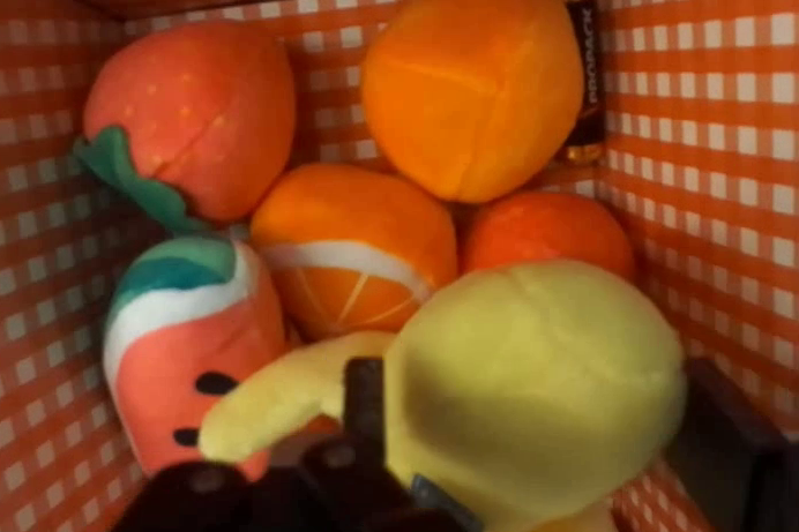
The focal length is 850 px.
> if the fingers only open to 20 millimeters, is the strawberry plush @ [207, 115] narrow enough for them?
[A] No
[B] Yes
[A] No
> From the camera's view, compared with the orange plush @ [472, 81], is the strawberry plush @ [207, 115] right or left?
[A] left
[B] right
[A] left
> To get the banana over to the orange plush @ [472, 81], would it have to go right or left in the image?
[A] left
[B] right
[B] right
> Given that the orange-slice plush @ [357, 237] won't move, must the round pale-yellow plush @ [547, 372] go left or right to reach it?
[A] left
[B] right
[A] left
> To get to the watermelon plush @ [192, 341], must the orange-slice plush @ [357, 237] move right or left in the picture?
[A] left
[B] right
[A] left
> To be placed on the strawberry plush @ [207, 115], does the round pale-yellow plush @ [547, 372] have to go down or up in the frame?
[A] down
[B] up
[B] up
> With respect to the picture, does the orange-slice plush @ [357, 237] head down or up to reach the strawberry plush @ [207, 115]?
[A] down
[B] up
[B] up
